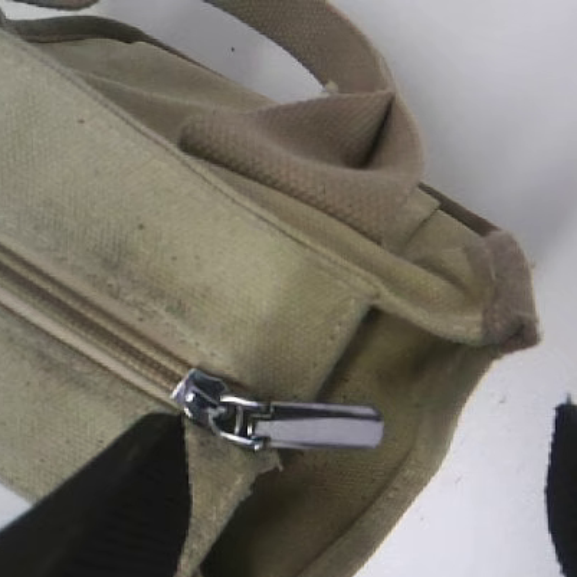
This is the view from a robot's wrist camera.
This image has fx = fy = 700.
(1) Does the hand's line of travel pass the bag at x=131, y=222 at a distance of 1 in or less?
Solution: no
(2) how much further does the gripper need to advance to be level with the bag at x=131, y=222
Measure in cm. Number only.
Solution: 4.6
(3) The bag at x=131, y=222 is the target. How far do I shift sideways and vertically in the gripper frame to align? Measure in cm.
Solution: 4.9 left, 3.0 up
